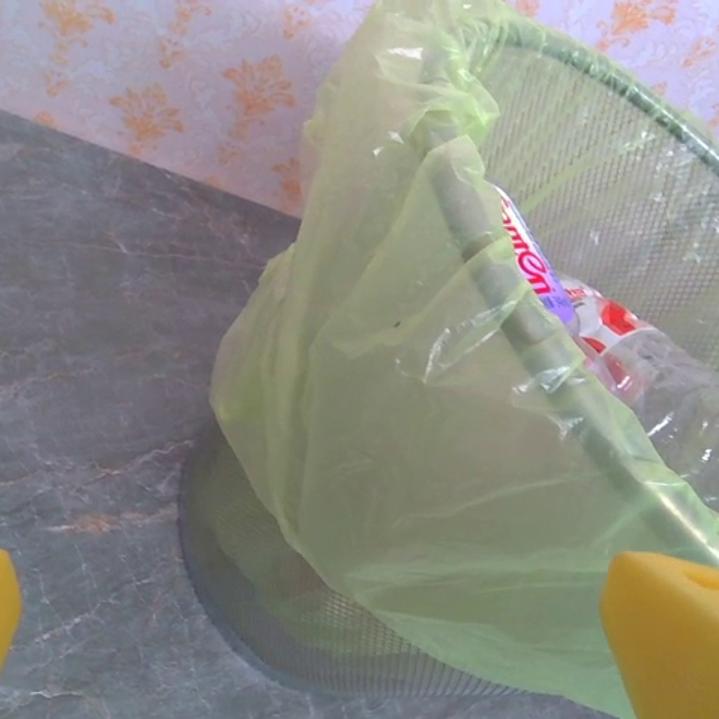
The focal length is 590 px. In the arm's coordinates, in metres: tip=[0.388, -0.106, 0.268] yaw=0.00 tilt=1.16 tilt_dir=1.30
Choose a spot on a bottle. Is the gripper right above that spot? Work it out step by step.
Bottle: at (716, 435)
Spot straight below the gripper: (35, 713)
Gap right in the picture ≈ 0.206 m
Gap up in the picture ≈ 0.091 m
Picture right, in the arm's axes = (cos(yaw), sin(yaw)) = (cos(0.00), sin(0.00)) = (1.000, 0.000)
Picture up, in the arm's axes = (-sin(yaw), cos(yaw)) = (0.000, 1.000)
Move = gap right · picture right + gap up · picture up = 0.206 · (1.000, 0.000) + 0.091 · (0.000, 1.000) = (0.206, 0.091) m
Goal = tip + move = (0.388, -0.106) + (0.206, 0.091) = (0.594, -0.015) m
Length of the move = √(0.206² + 0.091²) = 0.225 m
Lined up (within 0.02 m)? 0.225 ≥ 0.02, so no
